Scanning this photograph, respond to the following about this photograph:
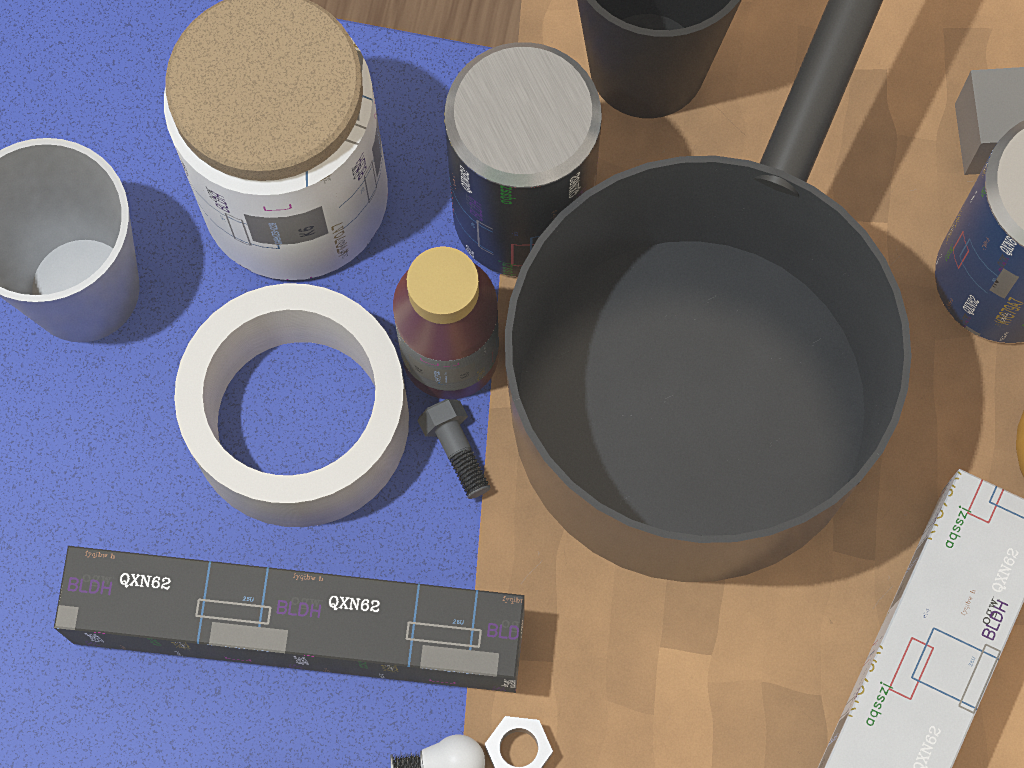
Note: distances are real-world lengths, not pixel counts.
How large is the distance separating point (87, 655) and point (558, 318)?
0.263 meters

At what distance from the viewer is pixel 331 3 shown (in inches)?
69.98

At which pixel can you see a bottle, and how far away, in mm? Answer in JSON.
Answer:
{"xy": [447, 324], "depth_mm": 902}

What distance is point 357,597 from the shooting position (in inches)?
35.96

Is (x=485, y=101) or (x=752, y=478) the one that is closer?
(x=485, y=101)

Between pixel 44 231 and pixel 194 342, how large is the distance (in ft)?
0.333

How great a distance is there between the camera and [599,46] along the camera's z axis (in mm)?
955

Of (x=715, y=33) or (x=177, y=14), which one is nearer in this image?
(x=715, y=33)

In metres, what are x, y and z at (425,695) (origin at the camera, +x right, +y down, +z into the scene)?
(-0.038, 0.138, 0.947)

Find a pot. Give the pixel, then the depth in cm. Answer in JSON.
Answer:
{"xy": [710, 347], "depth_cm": 98.6}

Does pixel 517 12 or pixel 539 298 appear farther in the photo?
pixel 517 12

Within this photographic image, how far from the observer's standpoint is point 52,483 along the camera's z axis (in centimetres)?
97.5

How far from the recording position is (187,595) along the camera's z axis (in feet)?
2.999

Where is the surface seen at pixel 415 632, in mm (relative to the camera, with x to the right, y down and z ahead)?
(-41, 106, 909)

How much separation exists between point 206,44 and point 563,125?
0.153 metres

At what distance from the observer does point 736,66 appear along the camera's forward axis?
1.030 meters

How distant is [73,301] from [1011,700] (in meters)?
0.446

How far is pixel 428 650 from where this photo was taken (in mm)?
907

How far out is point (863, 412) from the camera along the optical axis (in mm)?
977
